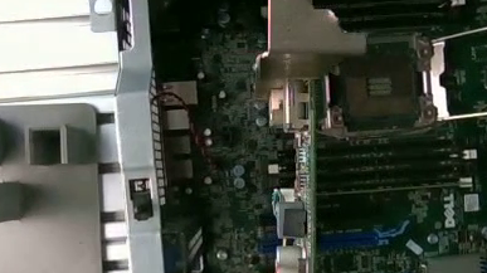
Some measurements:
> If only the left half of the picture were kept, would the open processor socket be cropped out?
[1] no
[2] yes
2
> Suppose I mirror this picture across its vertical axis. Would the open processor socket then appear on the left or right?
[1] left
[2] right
1
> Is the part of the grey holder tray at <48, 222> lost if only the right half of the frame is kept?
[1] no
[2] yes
2
